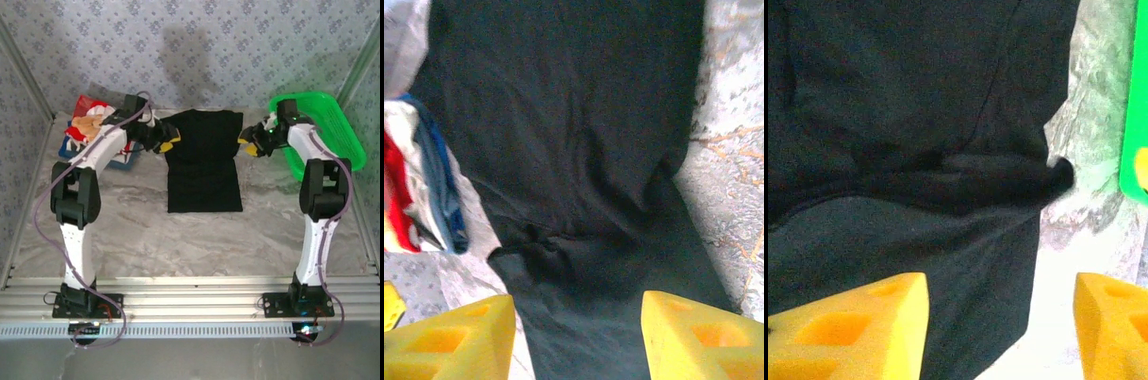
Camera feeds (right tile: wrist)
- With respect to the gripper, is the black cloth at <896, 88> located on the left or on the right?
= left
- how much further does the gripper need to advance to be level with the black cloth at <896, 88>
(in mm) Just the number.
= 137
